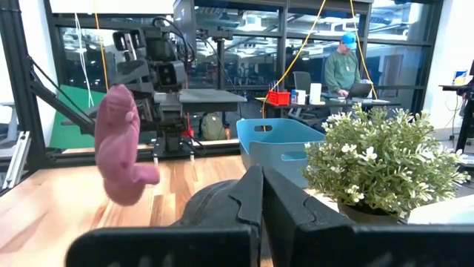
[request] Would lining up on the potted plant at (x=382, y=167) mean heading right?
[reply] Yes
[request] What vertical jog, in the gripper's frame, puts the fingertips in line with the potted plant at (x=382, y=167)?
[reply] Down by 8.2 cm
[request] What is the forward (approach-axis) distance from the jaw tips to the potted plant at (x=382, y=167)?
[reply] 15.5 cm
